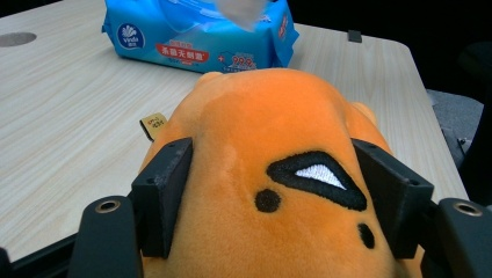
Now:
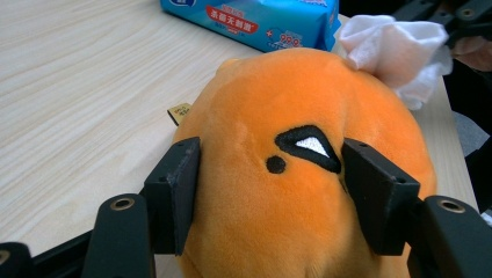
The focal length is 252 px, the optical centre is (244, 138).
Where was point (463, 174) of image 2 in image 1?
[448, 164]
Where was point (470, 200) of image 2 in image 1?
[458, 193]
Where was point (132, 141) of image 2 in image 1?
[78, 196]
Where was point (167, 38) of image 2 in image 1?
[122, 83]
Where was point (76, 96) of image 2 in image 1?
[22, 159]
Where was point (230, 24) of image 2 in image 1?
[182, 57]
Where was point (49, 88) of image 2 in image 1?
out of view
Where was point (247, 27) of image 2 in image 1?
[199, 56]
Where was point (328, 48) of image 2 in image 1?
[284, 60]
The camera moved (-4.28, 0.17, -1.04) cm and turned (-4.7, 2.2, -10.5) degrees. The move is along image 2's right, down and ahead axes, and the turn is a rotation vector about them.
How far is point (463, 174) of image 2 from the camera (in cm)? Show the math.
Match in image 1: (448, 164)
Lens distortion: small
Corrected for the turn = (448, 164) rotated by (4.7, -2.2, 10.5) degrees = (425, 177)
Parallax in x = 425 - 463 = -38 px
Pixels from centre = 425 - 244 = 181 px
Depth = (focal length * move right - pixels from centre * move ahead) / parallax = (252 * (-4.28) - 181 * (-1.04)) / (-38) = (-1078.56 - (-188.24)) / (-38) = -890.32 / (-38) = 23.4 cm
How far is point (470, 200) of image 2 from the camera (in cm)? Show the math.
Match in image 1: (458, 193)
Lens distortion: small
Corrected for the turn = (458, 193) rotated by (4.7, -2.2, 10.5) degrees = (427, 206)
Parallax in x = 427 - 470 = -43 px
Pixels from centre = 427 - 244 = 183 px
Depth = (focal length * move right - pixels from centre * move ahead) / parallax = (252 * (-4.28) - 183 * (-1.04)) / (-43) = (-1078.56 - (-190.32)) / (-43) = -888.24 / (-43) = 20.7 cm
